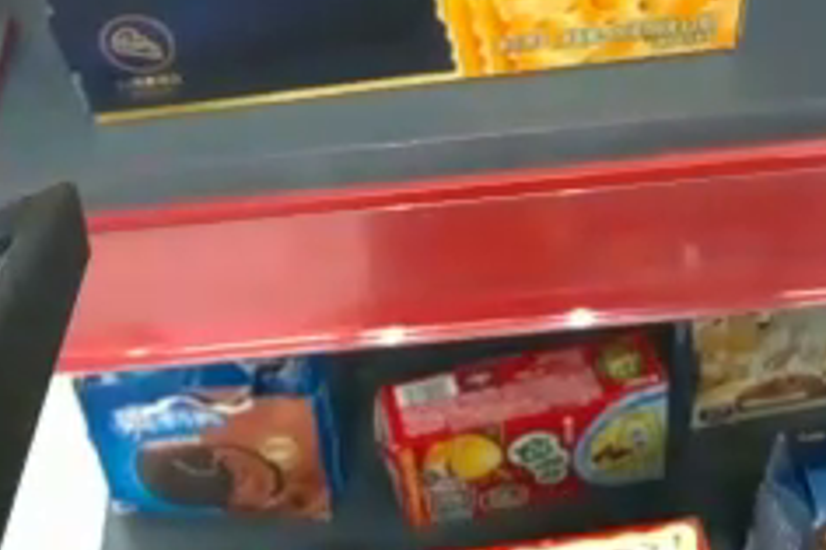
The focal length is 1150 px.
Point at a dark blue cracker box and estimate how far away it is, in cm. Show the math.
Position in the image: (215, 432)
Edge pixels: (96, 449), (337, 436)
Size in pixels = √((337 − 96)² + (449 − 436)²) = 241 px
Real size ≈ 12.4 cm
Distance from the camera = focal length × real size / size in pixels = 1150 × 12.4 / 241 = 59.2 cm
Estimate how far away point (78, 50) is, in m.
0.257
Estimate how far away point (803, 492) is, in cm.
45.7
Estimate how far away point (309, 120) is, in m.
0.262
